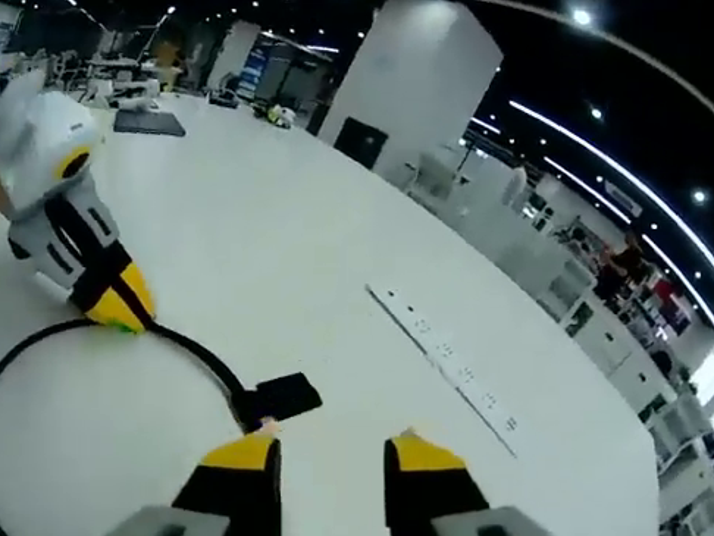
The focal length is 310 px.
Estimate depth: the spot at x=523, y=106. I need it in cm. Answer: About 391.9 cm.
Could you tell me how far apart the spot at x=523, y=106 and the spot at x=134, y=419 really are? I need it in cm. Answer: About 543.3 cm.
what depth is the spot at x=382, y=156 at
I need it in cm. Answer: About 280.3 cm.
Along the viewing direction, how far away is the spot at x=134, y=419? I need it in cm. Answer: About 14.1 cm.
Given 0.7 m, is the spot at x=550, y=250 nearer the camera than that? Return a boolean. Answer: False
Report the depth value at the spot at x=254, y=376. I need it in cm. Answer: About 22.0 cm.
